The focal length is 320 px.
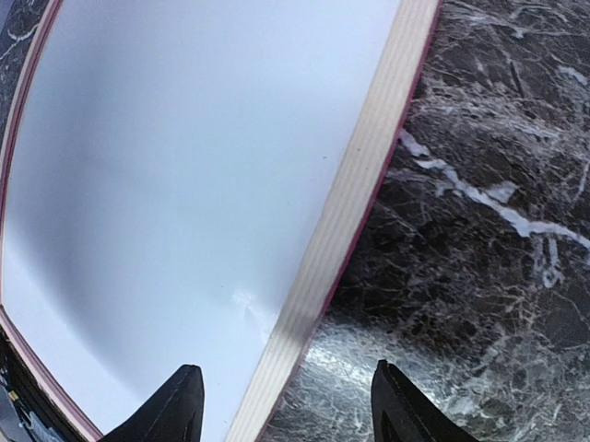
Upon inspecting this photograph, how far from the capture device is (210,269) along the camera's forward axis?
0.490ft

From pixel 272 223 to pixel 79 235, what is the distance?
0.143 m

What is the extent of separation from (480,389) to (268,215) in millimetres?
125

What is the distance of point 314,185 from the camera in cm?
12.8

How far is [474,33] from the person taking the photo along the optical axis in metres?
0.103

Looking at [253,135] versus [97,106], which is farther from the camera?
[97,106]

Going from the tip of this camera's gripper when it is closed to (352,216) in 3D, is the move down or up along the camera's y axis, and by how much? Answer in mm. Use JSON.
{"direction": "up", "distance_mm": 54}

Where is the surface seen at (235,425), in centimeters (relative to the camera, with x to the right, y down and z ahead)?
(-2.6, 10.2, 13.3)

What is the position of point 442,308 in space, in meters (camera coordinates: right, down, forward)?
(0.063, 0.035, 0.115)

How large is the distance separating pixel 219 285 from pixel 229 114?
8.2 cm

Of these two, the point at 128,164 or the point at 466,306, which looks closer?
the point at 466,306

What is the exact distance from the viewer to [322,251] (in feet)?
0.371

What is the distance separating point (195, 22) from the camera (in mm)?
149

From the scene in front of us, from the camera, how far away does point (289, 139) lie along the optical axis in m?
0.132

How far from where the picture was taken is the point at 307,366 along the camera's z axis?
137 millimetres

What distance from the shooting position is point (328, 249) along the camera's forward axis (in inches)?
4.42

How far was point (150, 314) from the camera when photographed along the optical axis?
16.4 cm

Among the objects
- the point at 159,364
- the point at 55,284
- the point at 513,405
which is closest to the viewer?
the point at 513,405

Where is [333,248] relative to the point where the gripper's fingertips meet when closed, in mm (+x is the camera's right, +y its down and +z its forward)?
(16, -42, 18)

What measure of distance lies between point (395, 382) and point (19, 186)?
323 millimetres

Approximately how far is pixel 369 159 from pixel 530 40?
0.098 metres

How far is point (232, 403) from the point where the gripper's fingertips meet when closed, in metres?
0.073

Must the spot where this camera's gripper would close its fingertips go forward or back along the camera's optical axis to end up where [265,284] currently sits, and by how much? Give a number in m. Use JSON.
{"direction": "forward", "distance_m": 0.044}

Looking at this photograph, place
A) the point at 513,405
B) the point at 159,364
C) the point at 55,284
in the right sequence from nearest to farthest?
the point at 513,405
the point at 159,364
the point at 55,284

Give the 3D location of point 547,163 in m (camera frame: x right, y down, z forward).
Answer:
(0.106, -0.024, 0.097)

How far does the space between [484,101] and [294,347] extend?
0.415 ft

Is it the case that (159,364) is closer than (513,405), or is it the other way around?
(513,405)
